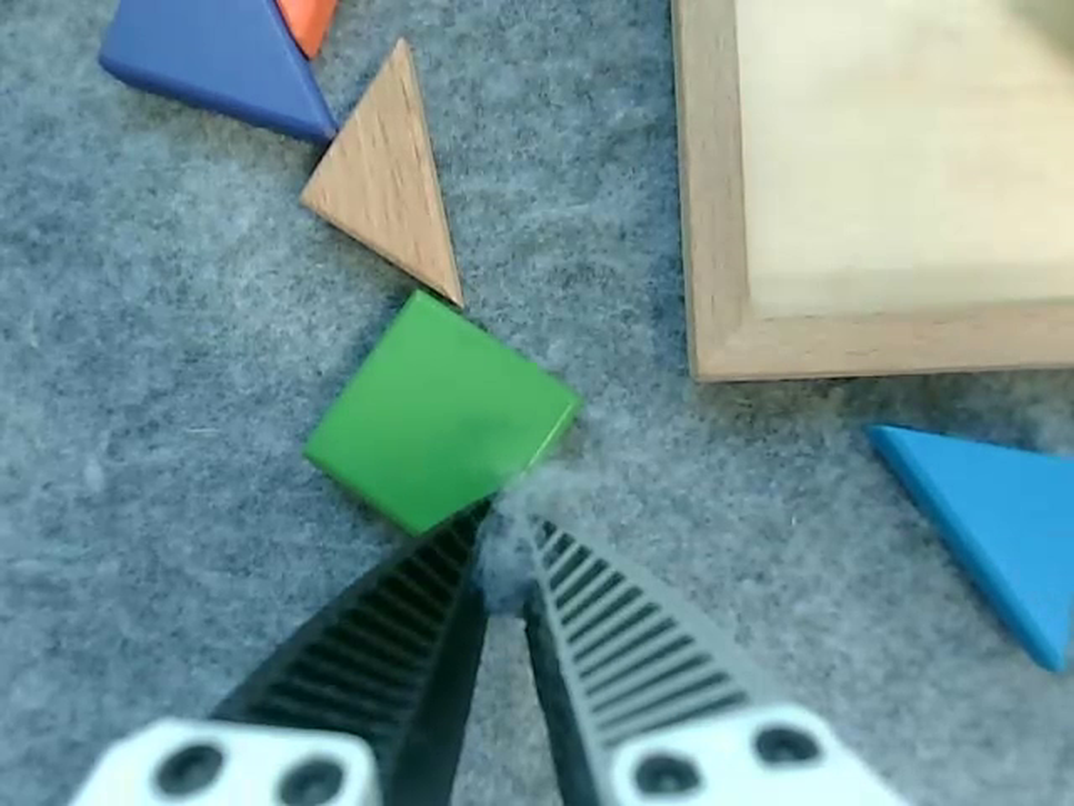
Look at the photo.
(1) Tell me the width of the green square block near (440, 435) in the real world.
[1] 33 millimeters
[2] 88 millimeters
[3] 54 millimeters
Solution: [1]
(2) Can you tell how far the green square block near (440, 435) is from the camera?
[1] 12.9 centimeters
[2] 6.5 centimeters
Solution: [1]
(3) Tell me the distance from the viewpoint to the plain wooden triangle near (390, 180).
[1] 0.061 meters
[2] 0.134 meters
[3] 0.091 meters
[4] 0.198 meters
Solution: [2]
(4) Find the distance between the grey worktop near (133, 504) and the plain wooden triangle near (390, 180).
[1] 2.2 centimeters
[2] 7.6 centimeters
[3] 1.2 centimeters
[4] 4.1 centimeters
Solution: [2]
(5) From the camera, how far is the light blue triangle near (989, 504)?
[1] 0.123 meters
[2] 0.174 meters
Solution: [1]
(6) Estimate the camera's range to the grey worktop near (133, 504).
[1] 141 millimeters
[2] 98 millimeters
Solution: [1]
